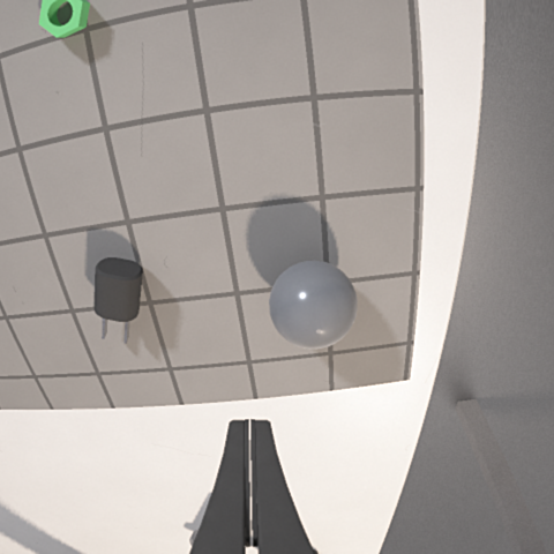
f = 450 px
How far in the gripper's pointing direction does the plug at x=118, y=292 lie beyond the fingertips (centimetres)? -> 10.5 cm.
Of the nut and the ball, which do my fingertips lie closer to? -> The ball.
what's the side-to-side gap from the fingers to the plug at x=118, y=292
(in centimetres) -> Left 6.4 cm.
